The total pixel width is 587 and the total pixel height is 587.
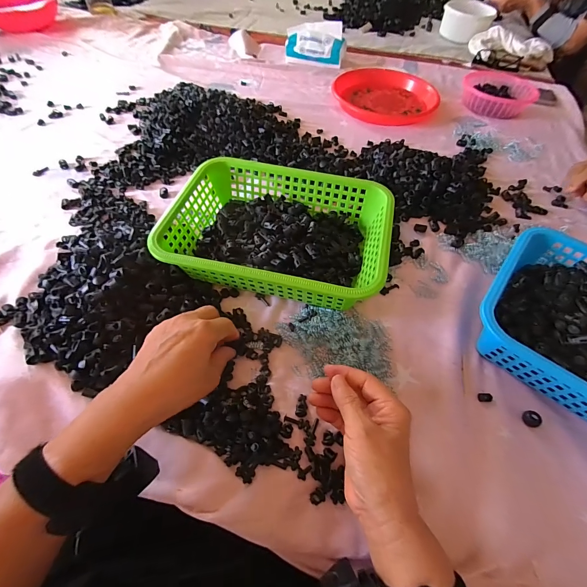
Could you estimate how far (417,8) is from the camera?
1.19 metres

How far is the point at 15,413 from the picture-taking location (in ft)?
1.09

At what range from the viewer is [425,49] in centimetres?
96.2

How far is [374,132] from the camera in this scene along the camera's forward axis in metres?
0.69

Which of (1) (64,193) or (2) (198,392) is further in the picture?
(1) (64,193)

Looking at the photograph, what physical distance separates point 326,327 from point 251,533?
0.23 m

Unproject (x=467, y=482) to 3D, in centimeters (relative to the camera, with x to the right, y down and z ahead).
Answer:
(17.6, 19.1, 31.4)

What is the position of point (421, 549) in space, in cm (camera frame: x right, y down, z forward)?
(9.4, 18.8, 22.9)

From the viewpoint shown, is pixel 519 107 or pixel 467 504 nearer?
pixel 467 504

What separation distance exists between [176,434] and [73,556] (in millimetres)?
121

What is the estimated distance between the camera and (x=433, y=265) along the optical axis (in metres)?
0.48

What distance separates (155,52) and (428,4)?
1.07 meters

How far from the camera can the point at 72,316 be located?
36.7 cm

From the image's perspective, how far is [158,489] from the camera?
0.30 metres

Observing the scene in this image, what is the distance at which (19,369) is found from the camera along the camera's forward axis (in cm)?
34.6

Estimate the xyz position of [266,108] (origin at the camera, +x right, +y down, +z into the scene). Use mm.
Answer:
(-63, -434, 726)

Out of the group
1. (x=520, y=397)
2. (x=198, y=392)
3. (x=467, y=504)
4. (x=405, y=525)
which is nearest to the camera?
(x=405, y=525)

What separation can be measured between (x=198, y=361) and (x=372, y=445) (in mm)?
164

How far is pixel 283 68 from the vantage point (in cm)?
86.1

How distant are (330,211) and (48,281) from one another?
0.41m

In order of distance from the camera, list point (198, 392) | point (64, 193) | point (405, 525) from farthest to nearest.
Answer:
point (64, 193) > point (198, 392) > point (405, 525)

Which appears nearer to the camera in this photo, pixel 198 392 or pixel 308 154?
pixel 198 392

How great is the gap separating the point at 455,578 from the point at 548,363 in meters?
0.22
